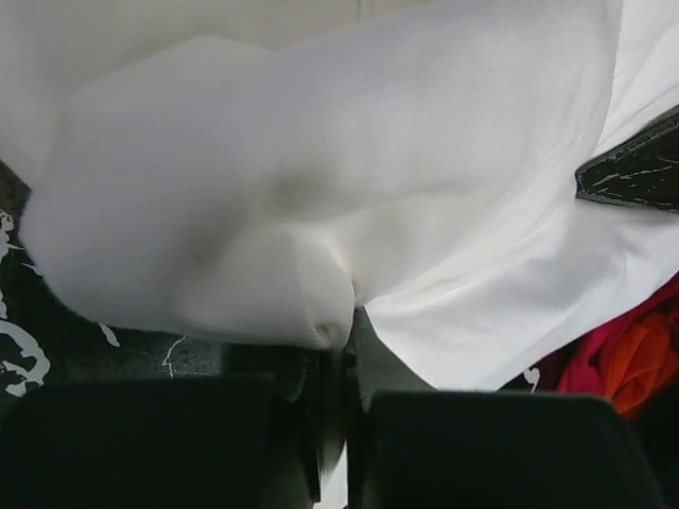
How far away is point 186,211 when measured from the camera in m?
0.098

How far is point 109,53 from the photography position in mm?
96

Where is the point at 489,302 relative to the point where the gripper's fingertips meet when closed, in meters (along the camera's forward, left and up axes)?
(0.022, -0.063, 0.001)

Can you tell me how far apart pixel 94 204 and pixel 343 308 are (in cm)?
6.6

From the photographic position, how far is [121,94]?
9.7 cm

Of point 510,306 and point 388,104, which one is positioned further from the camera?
point 510,306

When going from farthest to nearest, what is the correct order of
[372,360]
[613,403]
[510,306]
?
[510,306] → [372,360] → [613,403]

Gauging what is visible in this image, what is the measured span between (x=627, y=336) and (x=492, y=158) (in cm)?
24.2

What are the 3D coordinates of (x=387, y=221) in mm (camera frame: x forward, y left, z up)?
(127, -14, 11)

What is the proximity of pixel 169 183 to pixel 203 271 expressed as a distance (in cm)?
2.3

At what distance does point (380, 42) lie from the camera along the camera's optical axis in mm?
116

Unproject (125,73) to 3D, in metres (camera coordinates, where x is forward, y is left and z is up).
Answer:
(0.098, 0.052, 0.044)

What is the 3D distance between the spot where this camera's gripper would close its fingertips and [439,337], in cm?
4.6

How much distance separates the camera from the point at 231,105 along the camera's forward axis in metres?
0.101

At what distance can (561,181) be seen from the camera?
17.6 centimetres

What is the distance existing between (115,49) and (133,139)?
0.85 inches

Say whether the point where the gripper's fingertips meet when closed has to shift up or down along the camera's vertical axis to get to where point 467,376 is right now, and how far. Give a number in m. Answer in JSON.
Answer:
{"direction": "down", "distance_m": 0.032}

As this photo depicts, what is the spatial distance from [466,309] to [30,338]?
14.6 centimetres

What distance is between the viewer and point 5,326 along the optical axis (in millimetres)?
107

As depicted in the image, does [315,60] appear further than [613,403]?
Yes

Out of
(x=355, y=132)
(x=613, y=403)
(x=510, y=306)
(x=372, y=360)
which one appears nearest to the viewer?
(x=613, y=403)

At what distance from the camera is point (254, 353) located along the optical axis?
9.3cm

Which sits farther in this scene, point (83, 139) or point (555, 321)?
point (555, 321)

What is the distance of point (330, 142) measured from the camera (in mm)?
109

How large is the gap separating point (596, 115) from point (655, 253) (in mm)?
79

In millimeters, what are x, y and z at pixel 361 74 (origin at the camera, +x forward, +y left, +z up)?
(113, -6, 50)

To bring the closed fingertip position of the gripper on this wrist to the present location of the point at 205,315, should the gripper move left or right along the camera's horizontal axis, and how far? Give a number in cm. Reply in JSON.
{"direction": "left", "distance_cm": 3.2}
